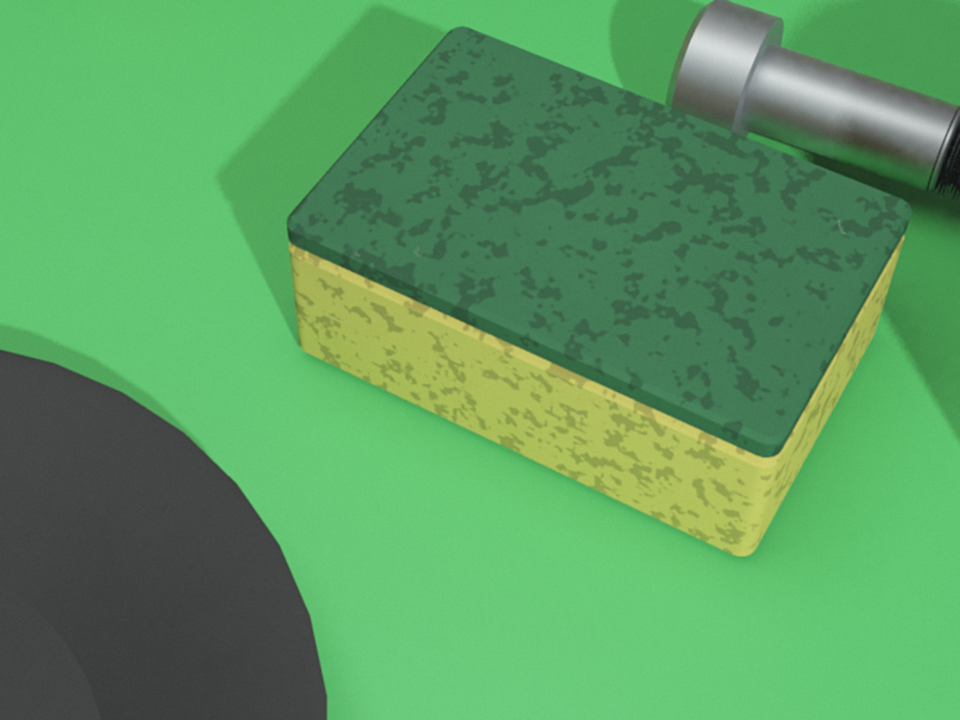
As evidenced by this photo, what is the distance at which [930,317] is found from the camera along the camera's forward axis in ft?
1.20

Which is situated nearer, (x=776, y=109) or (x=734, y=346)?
(x=734, y=346)

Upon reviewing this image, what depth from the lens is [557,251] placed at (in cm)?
32.1

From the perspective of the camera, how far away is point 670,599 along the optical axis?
322 millimetres

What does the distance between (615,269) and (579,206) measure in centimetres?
1.7

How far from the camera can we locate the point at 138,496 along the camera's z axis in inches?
12.43

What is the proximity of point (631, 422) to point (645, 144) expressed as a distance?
60 millimetres

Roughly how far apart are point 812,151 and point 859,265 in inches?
2.59

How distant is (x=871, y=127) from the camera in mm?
368

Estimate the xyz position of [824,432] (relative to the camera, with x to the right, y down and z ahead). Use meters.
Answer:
(0.068, 0.014, 0.346)

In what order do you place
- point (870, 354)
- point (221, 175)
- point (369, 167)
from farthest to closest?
point (221, 175)
point (870, 354)
point (369, 167)

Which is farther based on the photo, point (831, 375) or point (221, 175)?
point (221, 175)

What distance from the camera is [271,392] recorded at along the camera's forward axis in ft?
1.15

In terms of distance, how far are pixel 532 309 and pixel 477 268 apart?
14 mm

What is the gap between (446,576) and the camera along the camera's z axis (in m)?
0.32

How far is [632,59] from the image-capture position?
41.1cm

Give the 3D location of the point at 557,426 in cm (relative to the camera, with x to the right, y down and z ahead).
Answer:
(1.4, 1.2, 32.5)

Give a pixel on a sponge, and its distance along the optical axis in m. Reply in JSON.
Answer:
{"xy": [596, 282], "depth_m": 0.317}
